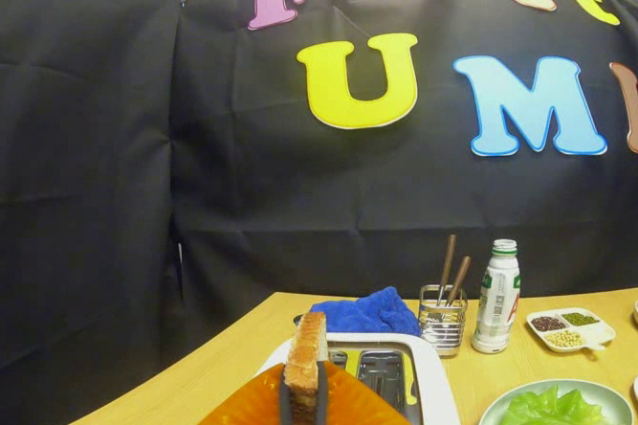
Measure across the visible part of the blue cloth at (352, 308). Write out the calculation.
True span ≈ 16.9 cm
Edges: (312, 307), (411, 311)
Span in pixels = √((411 - 312)² + (311 - 307)²) = 99 px
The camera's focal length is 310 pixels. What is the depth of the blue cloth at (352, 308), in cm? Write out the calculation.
Depth = focal length × true span / span in pixels = 310 × 16.9 / 99 = 52.9 cm
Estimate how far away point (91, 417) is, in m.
0.278
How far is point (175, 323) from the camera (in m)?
0.997
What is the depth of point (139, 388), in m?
0.374
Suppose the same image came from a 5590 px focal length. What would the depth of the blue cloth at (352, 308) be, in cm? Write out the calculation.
Depth = focal length × true span / span in pixels = 5590 × 16.9 / 99 = 954.3 cm
